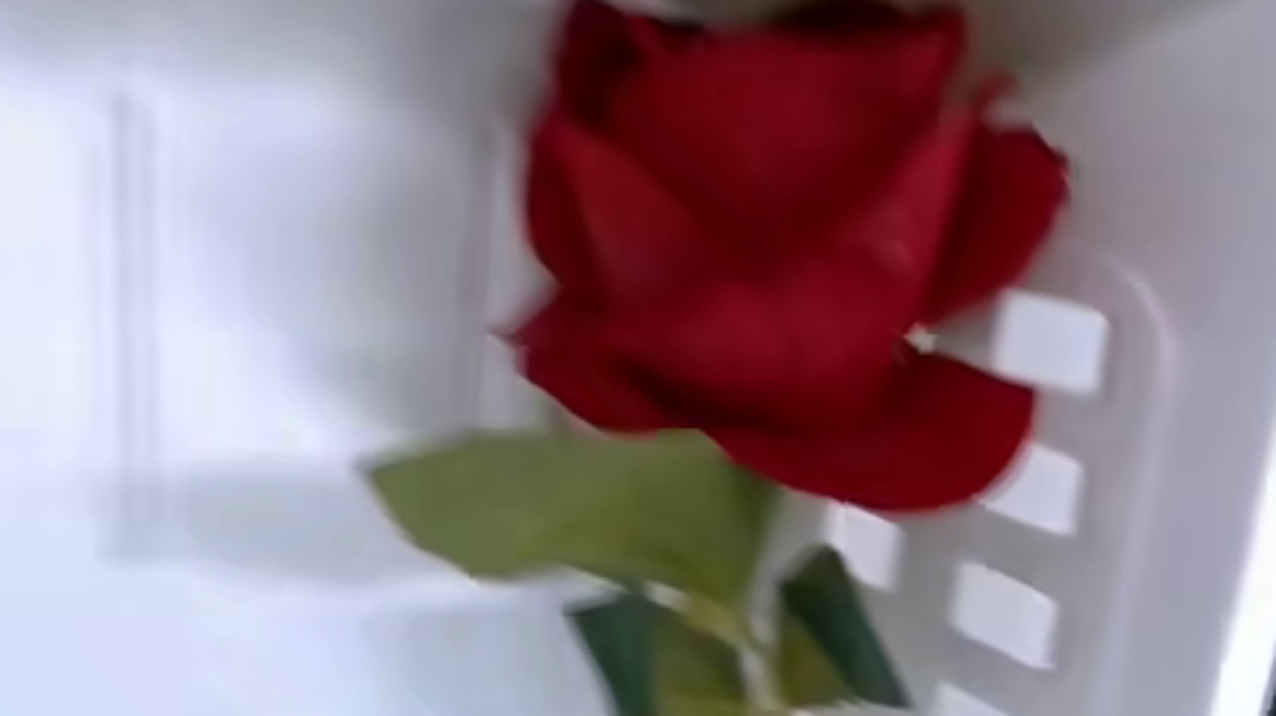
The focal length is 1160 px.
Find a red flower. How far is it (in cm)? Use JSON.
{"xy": [770, 247], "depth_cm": 16.6}
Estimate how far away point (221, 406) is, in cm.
18.9
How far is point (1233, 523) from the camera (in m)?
0.171
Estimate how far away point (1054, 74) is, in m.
0.189
